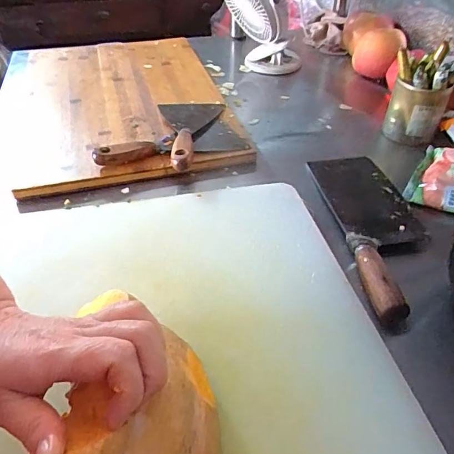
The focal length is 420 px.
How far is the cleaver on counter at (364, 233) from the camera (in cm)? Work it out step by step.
Endpoints: (324, 160), (400, 329)
True span ≈ 22.4 cm
Span in pixels = √((400 - 324)² + (329 - 160)²) = 185 px
Depth = focal length · true span / span in pixels = 420 · 22.4 / 185 = 50.9 cm
